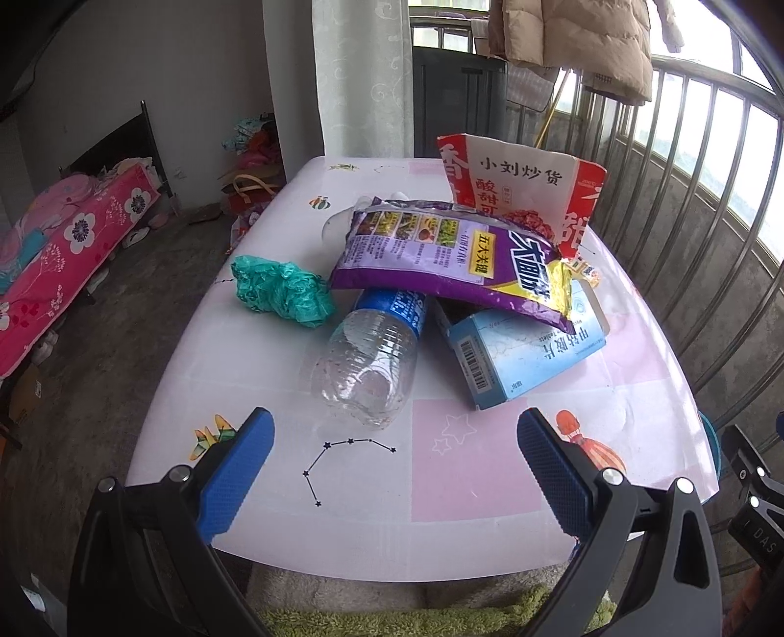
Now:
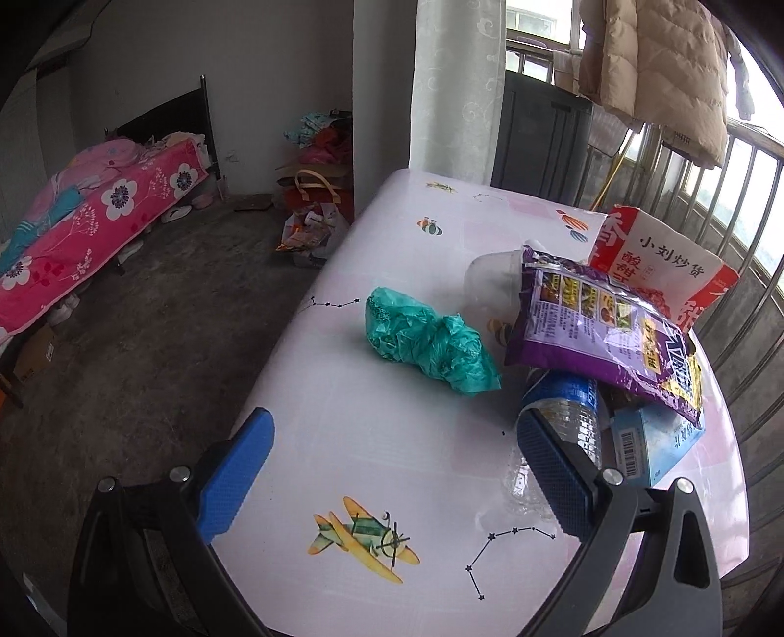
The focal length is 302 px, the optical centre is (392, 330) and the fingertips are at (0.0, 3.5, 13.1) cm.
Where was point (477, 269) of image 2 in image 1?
[331, 226]
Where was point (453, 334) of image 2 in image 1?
[286, 278]
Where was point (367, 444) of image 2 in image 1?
[235, 374]
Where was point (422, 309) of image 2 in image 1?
[271, 265]
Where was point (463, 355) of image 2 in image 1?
[292, 291]
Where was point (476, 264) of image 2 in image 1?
[330, 222]
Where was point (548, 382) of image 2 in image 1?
[360, 301]
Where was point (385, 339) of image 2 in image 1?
[249, 294]
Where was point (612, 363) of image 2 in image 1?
[418, 272]
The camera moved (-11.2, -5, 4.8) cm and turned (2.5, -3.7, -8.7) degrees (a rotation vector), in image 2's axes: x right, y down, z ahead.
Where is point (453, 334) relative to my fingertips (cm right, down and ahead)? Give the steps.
Same point in image 1: (286, 278)
Lens distortion: small
Corrected for the turn = (286, 278) rotated by (-2.5, 3.7, 8.7) degrees = (316, 279)
Parallax in x = 316 - 453 = -137 px
Pixels from centre = 316 - 392 = -76 px
Depth = (focal length · move right - pixels from centre · move ahead) / parallax = (302 · (-11.2) - (-76) · 4.8) / (-137) = (-3382.4 - (-364.8)) / (-137) = -3017.6 / (-137) = 22.0 cm
Right of the camera = (x - centre x) · depth / focal length = (453 - 392) · 22.0 / 302 = 4.4 cm
Down from the camera = (y - centre y) · depth / focal length = (334 - 330) · 22.0 / 302 = 0.3 cm
Offset = (right, down, depth) - fingertips = (4.4, 0.3, 22.0) - (0.0, 3.5, 13.1) = (4.4, -3.2, 8.9) cm
Between the fingers? no
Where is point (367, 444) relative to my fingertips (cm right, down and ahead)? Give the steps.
Same point in image 1: (235, 374)
Lens distortion: too large to triangulate
Estimated depth ≈ 20.1 cm
Right of the camera ≈ -1.7 cm
Down from the camera ≈ 8.0 cm
Offset = (right, down, depth) - fingertips = (-1.7, 8.0, 20.1) - (0.0, 3.5, 13.1) = (-1.7, 4.5, 7.0) cm
Between the fingers? no
